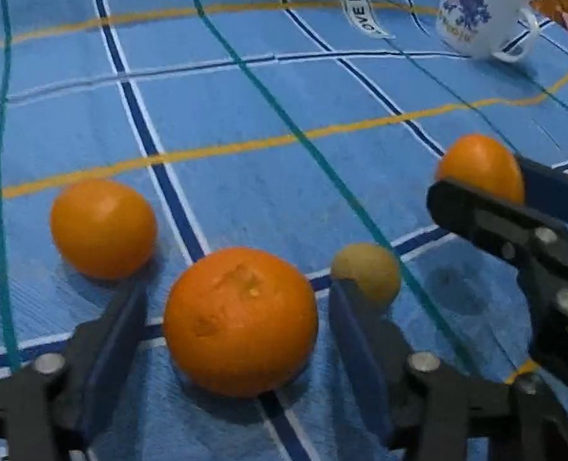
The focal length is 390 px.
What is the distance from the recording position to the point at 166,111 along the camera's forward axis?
0.631ft

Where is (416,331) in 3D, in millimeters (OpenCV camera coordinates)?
(54, 41, 146)

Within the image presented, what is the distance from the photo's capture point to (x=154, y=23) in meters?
0.248

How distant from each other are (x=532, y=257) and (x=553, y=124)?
28.3 centimetres

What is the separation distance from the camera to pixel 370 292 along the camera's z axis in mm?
136

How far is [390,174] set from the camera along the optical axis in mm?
195

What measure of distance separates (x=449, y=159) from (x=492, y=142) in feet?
0.062

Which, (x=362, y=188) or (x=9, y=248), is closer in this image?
(x=9, y=248)

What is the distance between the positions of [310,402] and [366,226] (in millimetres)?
83

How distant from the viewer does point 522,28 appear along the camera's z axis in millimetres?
299

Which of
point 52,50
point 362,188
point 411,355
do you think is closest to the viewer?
point 411,355

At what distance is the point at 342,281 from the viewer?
120 millimetres

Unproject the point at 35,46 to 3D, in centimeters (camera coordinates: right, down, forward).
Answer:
(-17.5, -12.9, 21.0)

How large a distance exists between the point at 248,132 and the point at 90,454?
16.2 cm

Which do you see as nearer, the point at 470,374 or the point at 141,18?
the point at 470,374

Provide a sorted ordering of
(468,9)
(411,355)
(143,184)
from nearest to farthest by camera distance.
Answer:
1. (411,355)
2. (143,184)
3. (468,9)

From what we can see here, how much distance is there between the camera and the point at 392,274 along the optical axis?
13.9cm

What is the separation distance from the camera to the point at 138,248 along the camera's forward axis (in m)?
0.125

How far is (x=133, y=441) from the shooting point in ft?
0.331

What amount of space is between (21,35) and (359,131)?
252mm

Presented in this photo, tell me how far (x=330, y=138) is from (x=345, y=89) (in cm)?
5.5

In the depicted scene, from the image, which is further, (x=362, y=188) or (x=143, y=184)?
(x=362, y=188)

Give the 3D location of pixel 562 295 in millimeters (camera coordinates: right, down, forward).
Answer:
(67, 17, 74)
